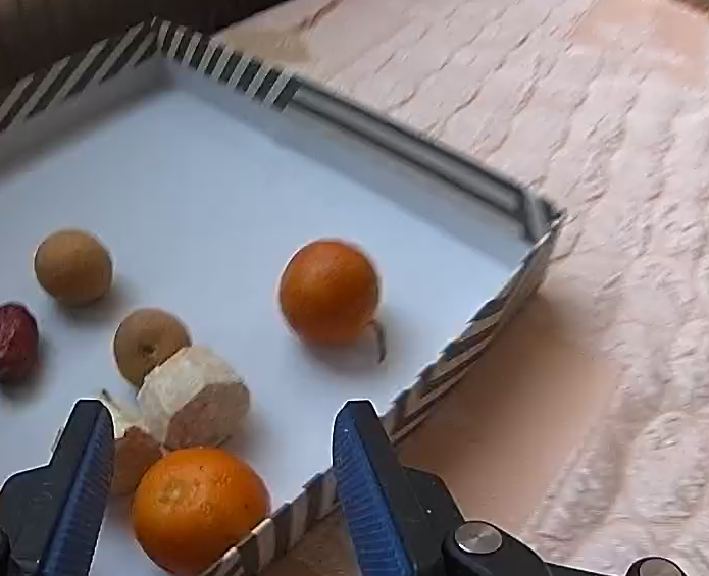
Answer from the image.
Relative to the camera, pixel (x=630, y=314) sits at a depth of 9 inches.
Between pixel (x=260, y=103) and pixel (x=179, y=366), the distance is 6 inches.
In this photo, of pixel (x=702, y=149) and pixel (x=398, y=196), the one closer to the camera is pixel (x=398, y=196).
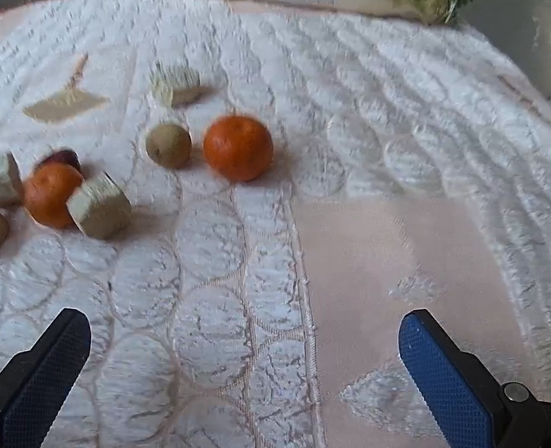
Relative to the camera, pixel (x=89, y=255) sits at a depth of 6 inches.
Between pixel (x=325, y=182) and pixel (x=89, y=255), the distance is 5 inches.
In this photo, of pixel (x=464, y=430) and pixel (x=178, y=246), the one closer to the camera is pixel (x=464, y=430).
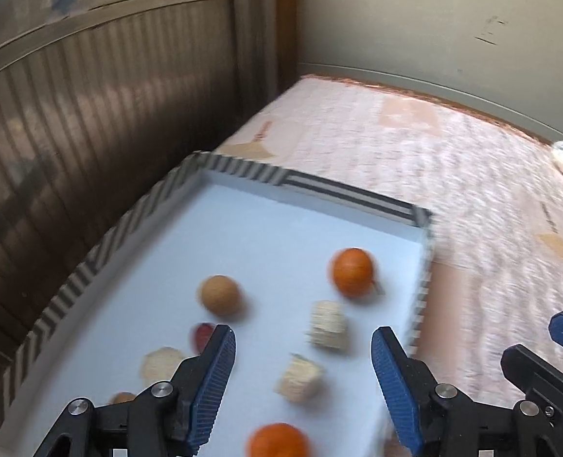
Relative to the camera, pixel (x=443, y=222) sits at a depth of 10 inches.
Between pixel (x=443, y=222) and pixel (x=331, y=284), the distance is 5 inches.
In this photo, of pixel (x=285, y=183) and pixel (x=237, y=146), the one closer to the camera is pixel (x=285, y=183).
